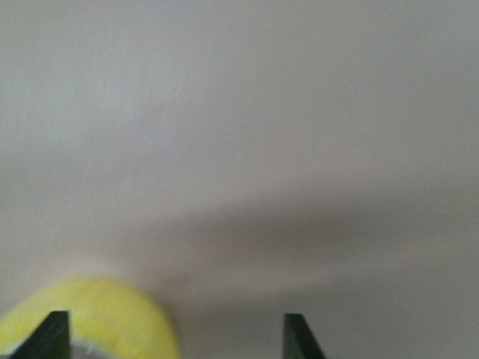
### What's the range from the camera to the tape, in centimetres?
19.9

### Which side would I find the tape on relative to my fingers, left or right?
left

